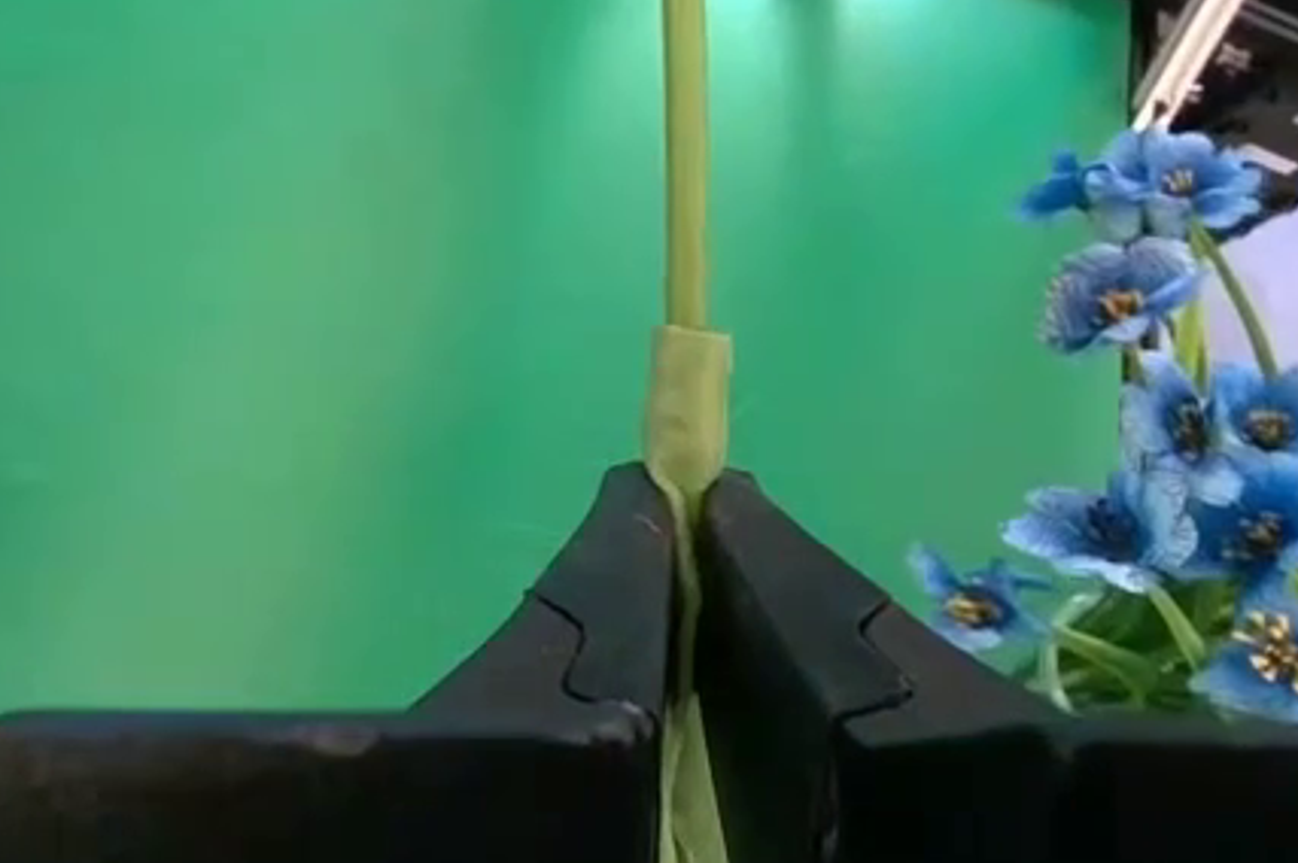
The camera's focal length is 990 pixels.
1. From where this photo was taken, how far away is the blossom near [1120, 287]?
Maybe 187 millimetres.
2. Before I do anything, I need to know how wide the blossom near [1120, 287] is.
The blossom near [1120, 287]: about 26 millimetres.
